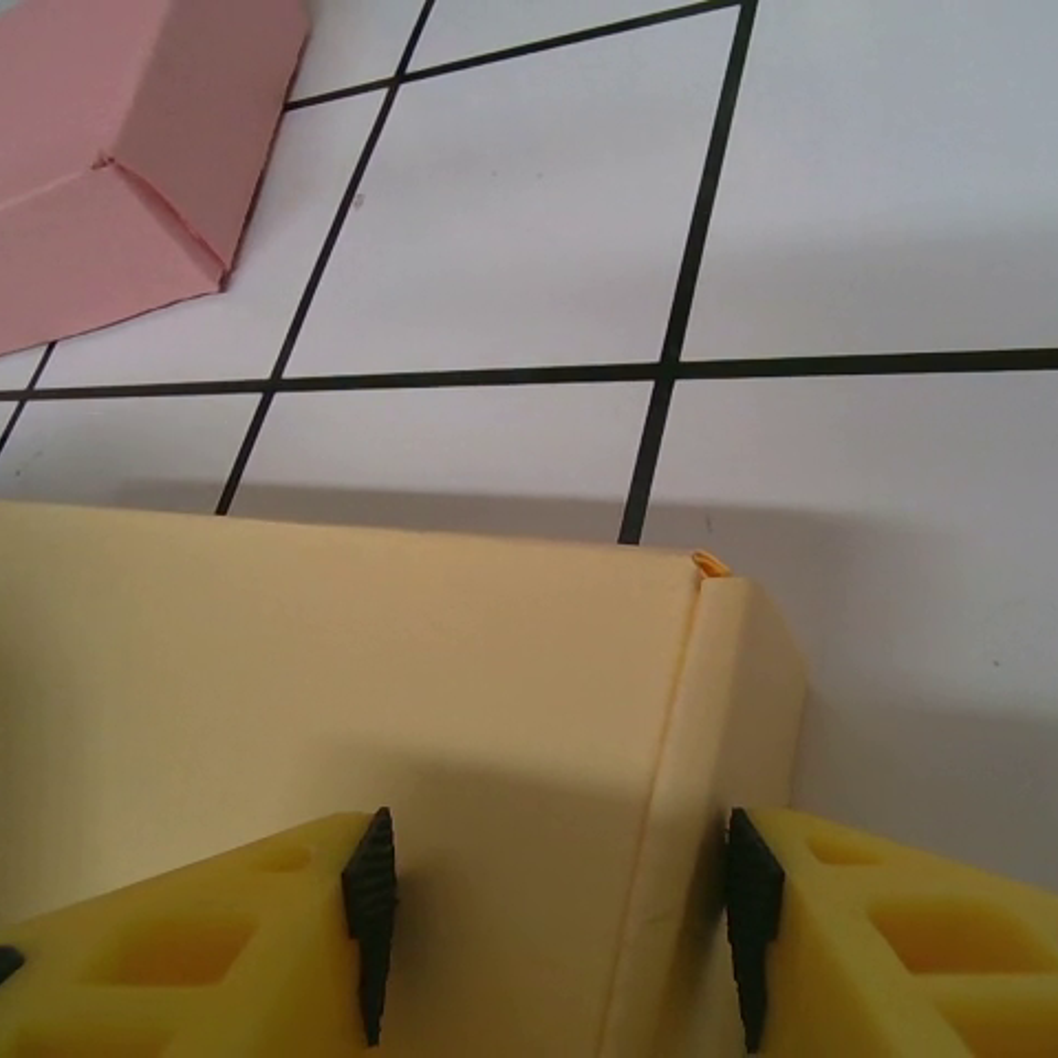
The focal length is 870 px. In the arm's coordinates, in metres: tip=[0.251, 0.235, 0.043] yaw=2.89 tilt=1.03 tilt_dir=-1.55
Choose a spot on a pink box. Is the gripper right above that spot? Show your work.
Pink box: at (47, 181)
Going straight down, the gripper lands at: (563, 859)
Offset right in the picture ≈ -0.126 m
Offset up in the picture ≈ 0.163 m
Picture right, in the arm's axes = (cos(yaw), sin(yaw)) = (cos(2.89), sin(2.89)) = (-0.969, 0.249)
Picture up, in the arm's axes = (-sin(yaw), cos(yaw)) = (-0.249, -0.969)
Move = offset right * picture right + offset up * picture up = -0.126 * (-0.969, 0.249) + 0.163 * (-0.249, -0.969) = (0.082, -0.189) m
New position = tip + move = (0.251, 0.235) + (0.082, -0.189) = (0.333, 0.046) m
Distance to move = sqrt(0.082^2 + (-0.189)^2) = 0.206 m
Lined up (within 0.02 m)? 0.206 >= 0.02, so no
